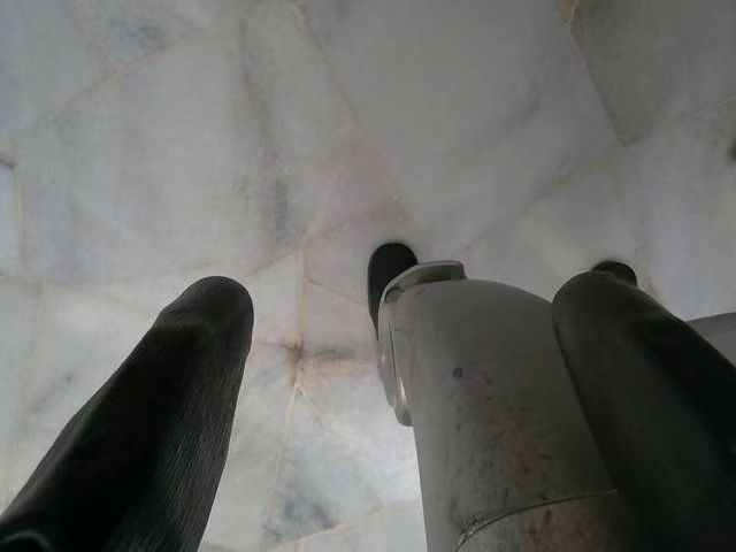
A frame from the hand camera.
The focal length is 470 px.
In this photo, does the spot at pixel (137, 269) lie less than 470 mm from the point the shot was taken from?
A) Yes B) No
B

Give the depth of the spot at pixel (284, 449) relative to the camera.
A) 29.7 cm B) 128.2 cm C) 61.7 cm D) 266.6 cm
C

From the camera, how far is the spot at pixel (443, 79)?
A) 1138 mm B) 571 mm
B

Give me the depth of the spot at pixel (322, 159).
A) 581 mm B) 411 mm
A

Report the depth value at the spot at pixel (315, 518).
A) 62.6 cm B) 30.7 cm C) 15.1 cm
A

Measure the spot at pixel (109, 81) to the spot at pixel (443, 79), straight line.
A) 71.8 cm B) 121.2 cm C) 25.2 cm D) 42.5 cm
D

